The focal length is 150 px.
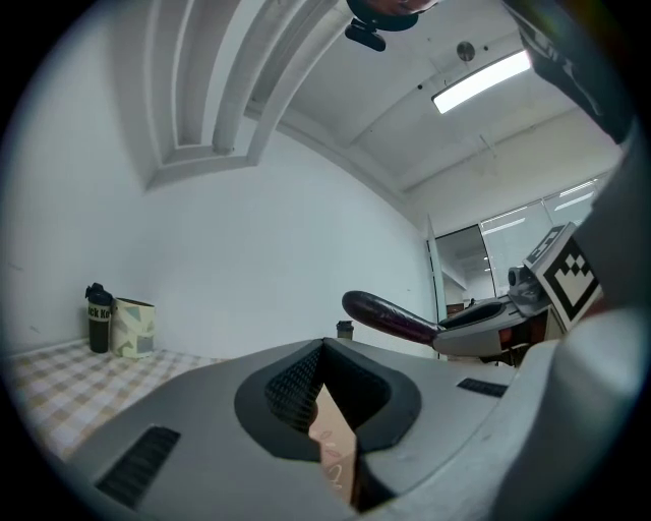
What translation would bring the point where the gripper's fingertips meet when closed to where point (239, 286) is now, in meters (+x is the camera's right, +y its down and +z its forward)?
(-0.424, 0.074, 0.570)

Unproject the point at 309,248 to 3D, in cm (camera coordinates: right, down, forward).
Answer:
(-10.3, -7.3, 97.8)

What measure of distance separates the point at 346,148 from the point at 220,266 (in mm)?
2182

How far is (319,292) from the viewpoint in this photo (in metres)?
0.943

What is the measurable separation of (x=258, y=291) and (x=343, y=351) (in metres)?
0.744

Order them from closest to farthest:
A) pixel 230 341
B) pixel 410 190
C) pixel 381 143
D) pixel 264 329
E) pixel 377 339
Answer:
pixel 230 341 → pixel 264 329 → pixel 377 339 → pixel 381 143 → pixel 410 190

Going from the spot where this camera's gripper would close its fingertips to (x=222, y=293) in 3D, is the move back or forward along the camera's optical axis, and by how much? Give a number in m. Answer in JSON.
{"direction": "forward", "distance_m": 0.514}

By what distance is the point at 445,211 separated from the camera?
225.2 cm

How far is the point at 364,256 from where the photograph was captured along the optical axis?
4.244 ft

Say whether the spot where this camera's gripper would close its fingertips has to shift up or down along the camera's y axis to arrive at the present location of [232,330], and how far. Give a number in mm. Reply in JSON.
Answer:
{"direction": "down", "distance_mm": 270}

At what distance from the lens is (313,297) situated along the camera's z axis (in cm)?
91.0

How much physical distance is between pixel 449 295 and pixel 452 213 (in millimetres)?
1969

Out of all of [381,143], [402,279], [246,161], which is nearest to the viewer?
[246,161]

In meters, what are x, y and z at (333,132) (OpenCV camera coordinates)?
(0.102, -1.774, 1.774)

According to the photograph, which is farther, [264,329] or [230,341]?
[264,329]

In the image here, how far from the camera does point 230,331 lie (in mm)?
603

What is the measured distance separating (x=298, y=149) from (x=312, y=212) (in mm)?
641

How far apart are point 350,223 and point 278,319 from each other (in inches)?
37.20

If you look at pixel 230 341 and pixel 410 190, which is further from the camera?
pixel 410 190

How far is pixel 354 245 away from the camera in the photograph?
125.0cm

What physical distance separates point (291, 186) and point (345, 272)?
0.728m

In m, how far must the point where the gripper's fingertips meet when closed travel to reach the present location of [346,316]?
0.982

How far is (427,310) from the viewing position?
1.911 m

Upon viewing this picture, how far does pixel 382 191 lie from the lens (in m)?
2.330

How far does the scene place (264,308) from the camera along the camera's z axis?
72.5 centimetres

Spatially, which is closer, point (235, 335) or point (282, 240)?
point (235, 335)

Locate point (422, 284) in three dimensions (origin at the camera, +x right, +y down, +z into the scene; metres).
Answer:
(1.385, 0.349, 1.971)
